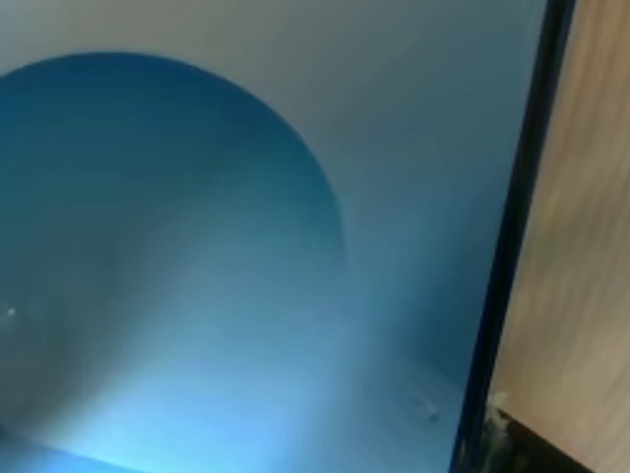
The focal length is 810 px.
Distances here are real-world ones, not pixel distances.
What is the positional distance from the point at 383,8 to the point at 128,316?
0.128 ft

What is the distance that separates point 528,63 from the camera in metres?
0.078

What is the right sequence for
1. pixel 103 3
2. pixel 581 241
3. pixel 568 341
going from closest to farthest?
pixel 103 3, pixel 581 241, pixel 568 341

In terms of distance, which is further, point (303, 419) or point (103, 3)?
point (303, 419)

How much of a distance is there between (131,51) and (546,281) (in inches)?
10.75

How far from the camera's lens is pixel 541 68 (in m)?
0.079

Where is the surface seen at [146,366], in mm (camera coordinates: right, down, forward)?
(-18, 14, 86)

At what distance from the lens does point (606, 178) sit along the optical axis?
0.280m

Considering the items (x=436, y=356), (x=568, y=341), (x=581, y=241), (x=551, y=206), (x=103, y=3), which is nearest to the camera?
(x=103, y=3)

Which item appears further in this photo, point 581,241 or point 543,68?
point 581,241

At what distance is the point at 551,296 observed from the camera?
1.106ft

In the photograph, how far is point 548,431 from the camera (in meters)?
0.477

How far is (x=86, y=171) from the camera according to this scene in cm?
7.5

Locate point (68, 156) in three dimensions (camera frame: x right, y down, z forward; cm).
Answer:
(-2.3, -0.7, 7.4)

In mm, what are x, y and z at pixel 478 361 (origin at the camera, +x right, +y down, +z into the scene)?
(16, 13, 92)

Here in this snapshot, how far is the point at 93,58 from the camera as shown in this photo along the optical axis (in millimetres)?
70

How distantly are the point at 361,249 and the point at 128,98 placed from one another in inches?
1.09

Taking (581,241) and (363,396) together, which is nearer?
(363,396)

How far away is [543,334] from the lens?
36.5 cm

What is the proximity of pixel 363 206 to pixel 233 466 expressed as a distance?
34 millimetres

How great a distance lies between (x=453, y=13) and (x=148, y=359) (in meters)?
0.045

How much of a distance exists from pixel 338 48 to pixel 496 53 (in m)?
0.014

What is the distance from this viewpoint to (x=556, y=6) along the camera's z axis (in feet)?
0.250
